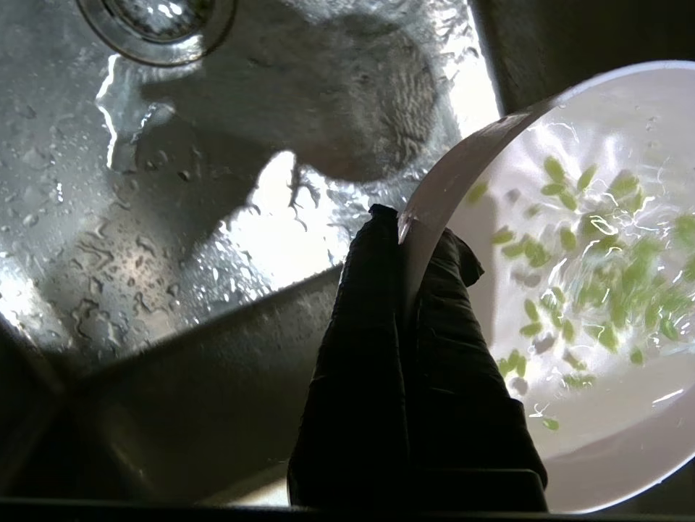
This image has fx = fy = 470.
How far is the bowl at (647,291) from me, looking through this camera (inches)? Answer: Close to 6.2 inches.
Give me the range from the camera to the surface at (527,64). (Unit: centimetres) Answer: 35.9 centimetres or so.
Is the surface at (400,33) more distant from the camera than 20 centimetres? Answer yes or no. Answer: yes
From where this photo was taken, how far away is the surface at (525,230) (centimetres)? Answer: It's about 15.3 centimetres away.
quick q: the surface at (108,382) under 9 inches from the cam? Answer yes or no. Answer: no
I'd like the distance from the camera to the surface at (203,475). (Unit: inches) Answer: The camera is 18.1 inches from the surface at (203,475).
